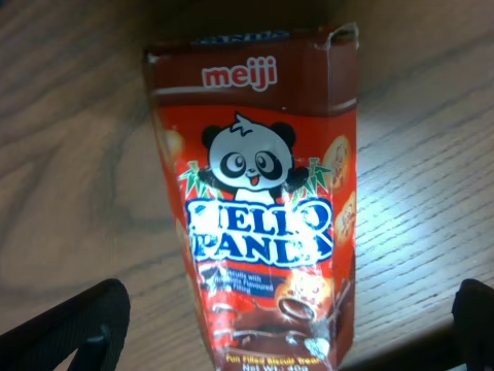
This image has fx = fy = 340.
Estimate the distance between the camera and the panda snack box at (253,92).
A) 5 centimeters
B) 10 centimeters
C) 7 centimeters
D) 16 centimeters

B

in the cam frame, jaws up or down toward the panda snack box
A) down
B) up

B

Would you say the panda snack box is left or right of the gripper?
A) right
B) left

B

